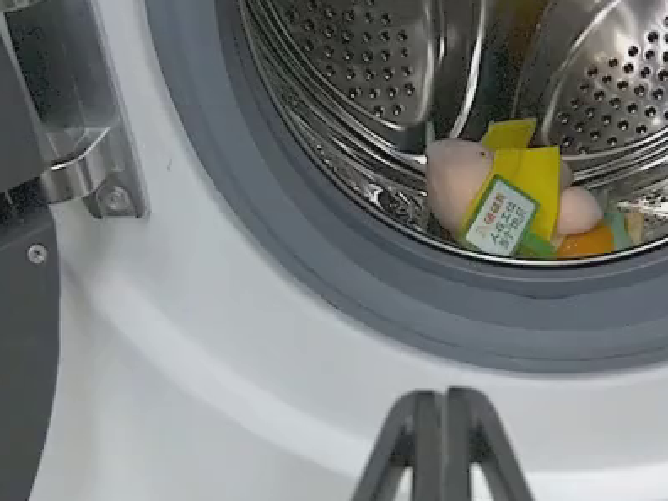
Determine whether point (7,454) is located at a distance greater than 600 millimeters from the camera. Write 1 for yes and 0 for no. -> 0
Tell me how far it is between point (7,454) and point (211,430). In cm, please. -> 10.9
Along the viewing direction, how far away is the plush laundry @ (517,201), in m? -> 0.517
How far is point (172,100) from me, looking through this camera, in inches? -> 14.5
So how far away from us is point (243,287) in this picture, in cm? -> 41.1
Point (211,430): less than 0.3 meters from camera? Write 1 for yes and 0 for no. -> 0
